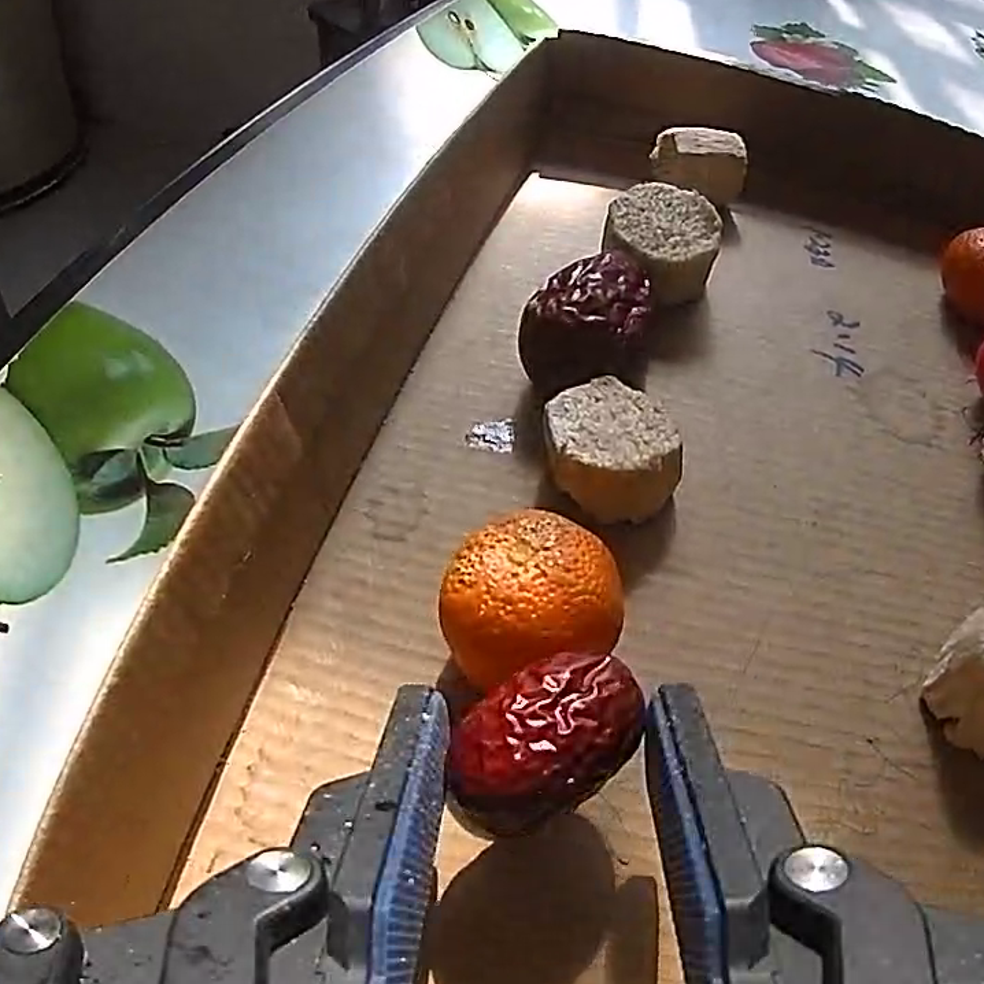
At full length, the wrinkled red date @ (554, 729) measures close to 0.03 metres.
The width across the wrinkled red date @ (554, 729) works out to 0.02 metres.
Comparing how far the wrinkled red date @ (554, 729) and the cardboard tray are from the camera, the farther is the cardboard tray.
